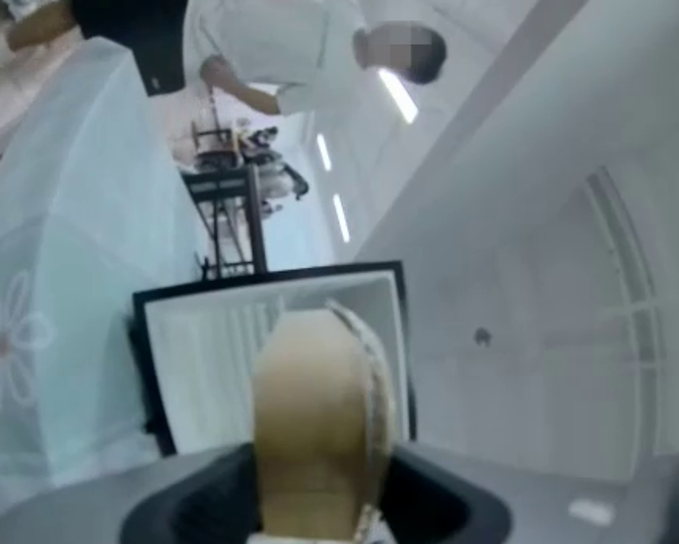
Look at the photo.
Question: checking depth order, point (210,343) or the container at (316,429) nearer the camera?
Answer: the container at (316,429)

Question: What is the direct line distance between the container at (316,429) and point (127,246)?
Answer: 0.440 m

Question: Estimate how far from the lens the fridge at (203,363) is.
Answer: 0.469 m

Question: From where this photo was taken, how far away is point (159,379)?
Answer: 0.275 m

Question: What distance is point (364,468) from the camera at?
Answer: 0.076 m

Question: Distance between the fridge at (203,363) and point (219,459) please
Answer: 0.506 m

